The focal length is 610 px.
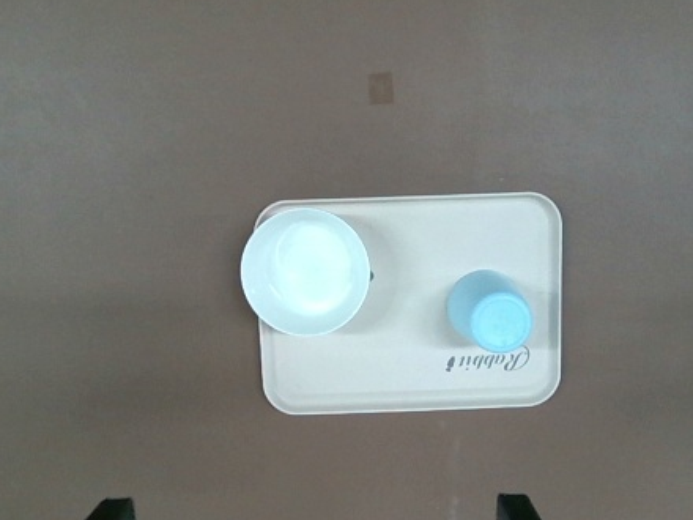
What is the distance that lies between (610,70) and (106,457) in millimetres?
646

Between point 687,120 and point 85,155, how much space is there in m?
0.596

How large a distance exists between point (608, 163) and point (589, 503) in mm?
359

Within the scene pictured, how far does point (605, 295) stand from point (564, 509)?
0.234 metres

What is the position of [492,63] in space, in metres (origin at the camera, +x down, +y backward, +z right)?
(-0.190, -0.594, 0.142)

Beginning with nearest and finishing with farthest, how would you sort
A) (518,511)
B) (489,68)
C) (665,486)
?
(518,511)
(489,68)
(665,486)

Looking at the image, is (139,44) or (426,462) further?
(426,462)

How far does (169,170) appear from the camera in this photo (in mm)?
609

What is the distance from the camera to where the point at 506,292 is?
54.1 centimetres

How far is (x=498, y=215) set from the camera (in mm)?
608

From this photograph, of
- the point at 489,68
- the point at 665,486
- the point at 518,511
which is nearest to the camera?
the point at 518,511

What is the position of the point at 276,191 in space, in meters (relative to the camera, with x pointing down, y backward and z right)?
(-0.068, -0.609, -0.069)

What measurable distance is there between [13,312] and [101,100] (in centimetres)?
23.4

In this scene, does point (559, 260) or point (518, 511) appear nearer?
point (518, 511)

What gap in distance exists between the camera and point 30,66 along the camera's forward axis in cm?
60.0

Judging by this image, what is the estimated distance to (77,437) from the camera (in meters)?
0.638

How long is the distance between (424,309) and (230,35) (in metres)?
0.329

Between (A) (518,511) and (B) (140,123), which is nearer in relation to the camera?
(A) (518,511)

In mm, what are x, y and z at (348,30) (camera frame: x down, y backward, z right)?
(-220, -592, 3)

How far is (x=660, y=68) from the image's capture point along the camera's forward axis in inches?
23.29

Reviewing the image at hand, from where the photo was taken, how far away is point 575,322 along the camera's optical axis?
2.034 feet

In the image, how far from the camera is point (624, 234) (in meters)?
0.610

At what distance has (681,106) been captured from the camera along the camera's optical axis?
595 millimetres
